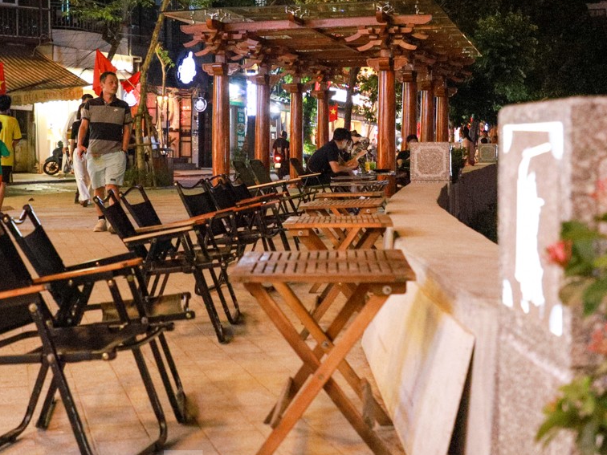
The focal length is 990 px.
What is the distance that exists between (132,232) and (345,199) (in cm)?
333

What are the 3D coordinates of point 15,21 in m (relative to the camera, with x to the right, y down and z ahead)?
(-9.01, -6.46, 30.53)

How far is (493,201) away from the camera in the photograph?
2246cm

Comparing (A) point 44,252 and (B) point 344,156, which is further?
(B) point 344,156

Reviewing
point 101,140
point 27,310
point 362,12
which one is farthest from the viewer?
point 362,12

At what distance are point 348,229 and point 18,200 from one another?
1466 centimetres

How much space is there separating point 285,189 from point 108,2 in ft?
65.9

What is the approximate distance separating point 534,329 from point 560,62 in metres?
50.5

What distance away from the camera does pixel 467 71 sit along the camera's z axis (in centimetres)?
2685

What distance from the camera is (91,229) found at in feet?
45.6

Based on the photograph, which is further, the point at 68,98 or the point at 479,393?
the point at 68,98

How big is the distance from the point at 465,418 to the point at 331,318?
363cm

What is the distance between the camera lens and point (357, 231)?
7.01m

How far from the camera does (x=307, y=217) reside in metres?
7.26

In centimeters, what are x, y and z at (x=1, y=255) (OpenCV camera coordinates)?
(-136, 13, 442)

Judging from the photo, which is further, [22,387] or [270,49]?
[270,49]

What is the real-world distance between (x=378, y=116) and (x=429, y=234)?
11.3 meters

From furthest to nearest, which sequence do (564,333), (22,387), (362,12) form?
(362,12)
(22,387)
(564,333)

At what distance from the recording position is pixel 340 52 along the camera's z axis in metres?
19.2

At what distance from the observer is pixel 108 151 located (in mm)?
12350

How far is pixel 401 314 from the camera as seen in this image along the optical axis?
5.17m

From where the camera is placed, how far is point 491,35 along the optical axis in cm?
2985

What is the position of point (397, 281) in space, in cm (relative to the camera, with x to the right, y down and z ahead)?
(37, 21, 390)
